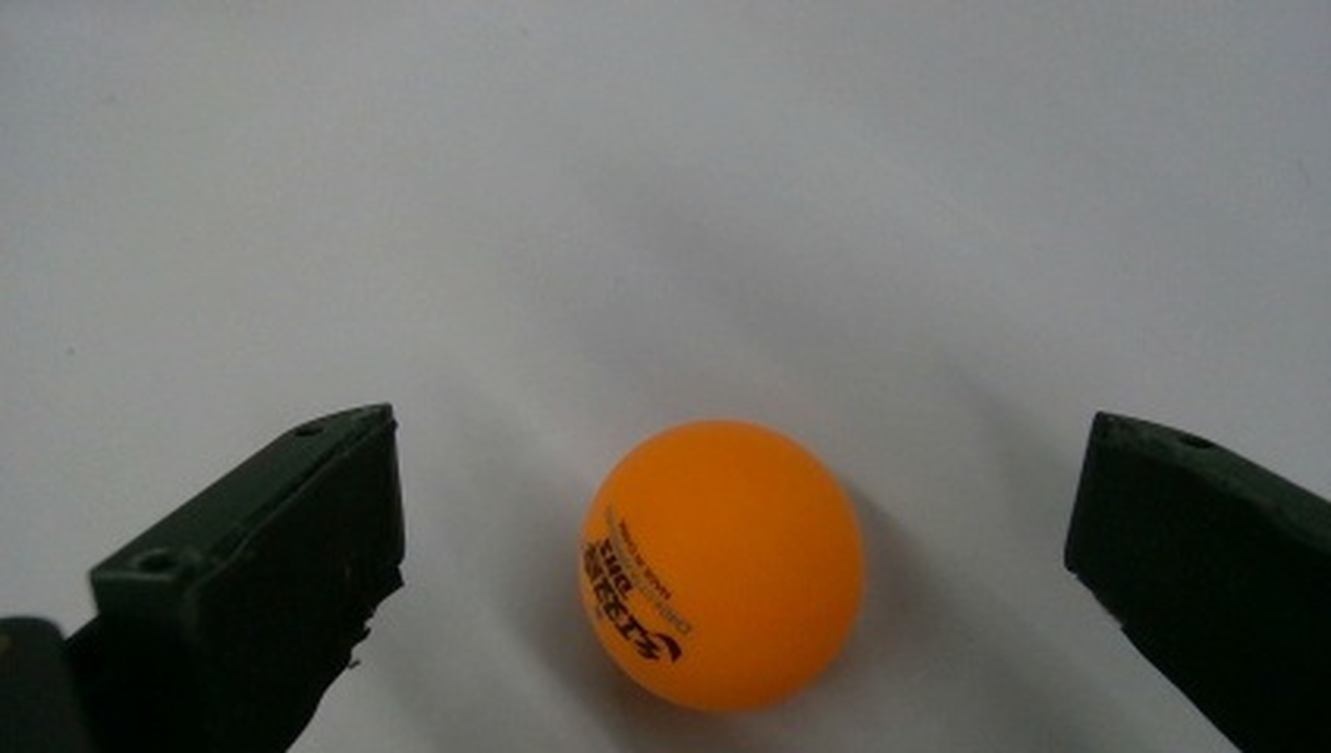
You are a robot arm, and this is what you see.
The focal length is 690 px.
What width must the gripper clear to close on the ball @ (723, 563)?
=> 3.7 centimetres or so.
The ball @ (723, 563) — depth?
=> 8.2 centimetres.
